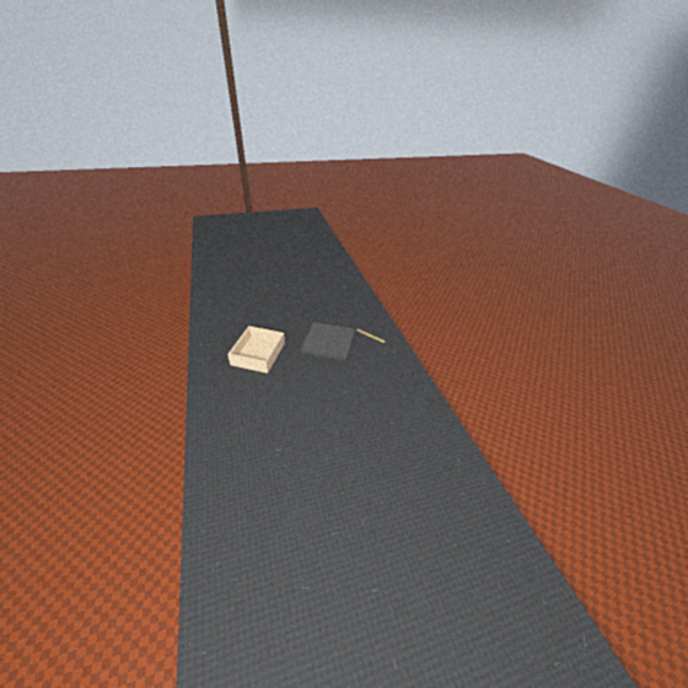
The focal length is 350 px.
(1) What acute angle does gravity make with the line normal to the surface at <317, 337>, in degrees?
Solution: 0
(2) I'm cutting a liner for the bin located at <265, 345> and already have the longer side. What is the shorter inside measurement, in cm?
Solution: 8
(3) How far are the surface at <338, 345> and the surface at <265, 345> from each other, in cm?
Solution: 17
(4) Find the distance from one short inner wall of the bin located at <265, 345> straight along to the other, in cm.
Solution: 10
